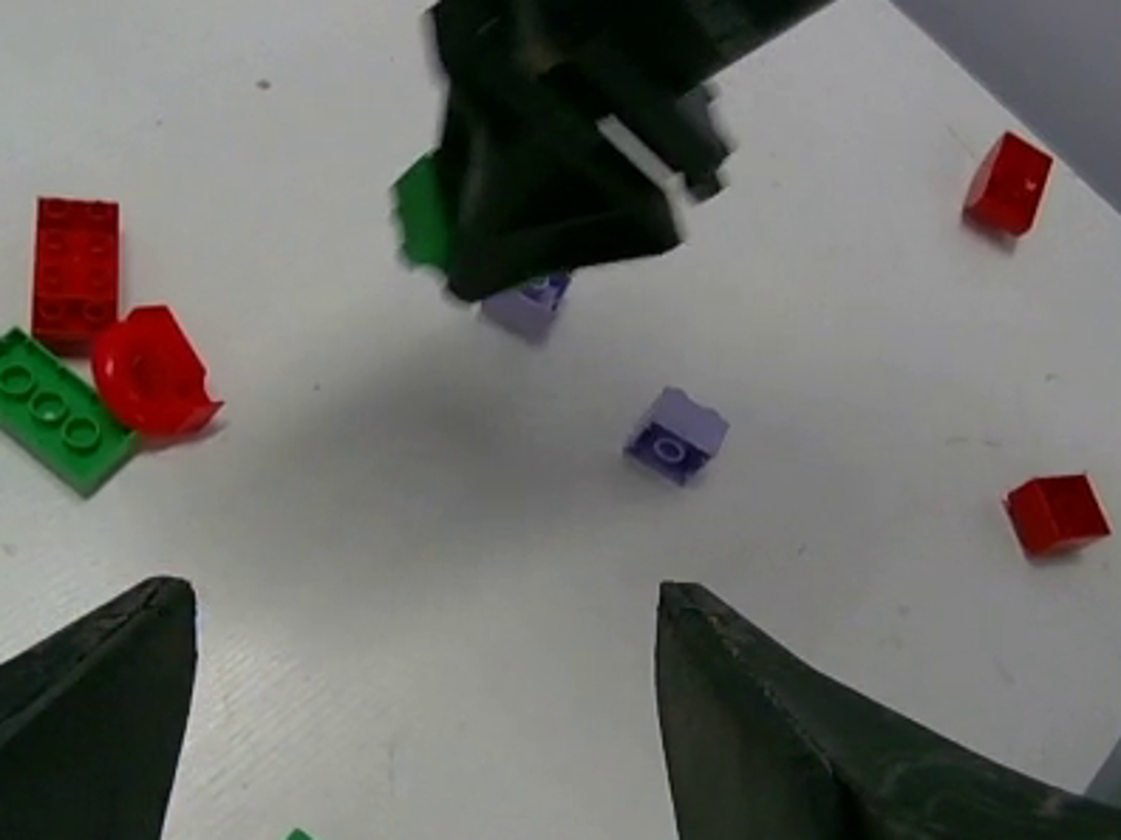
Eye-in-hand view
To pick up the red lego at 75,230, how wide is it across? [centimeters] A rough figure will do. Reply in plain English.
The red lego at 75,230 has a width of 3 centimeters.
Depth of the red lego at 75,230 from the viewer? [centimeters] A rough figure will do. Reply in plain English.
In camera coordinates, the red lego at 75,230 has a depth of 44 centimeters.
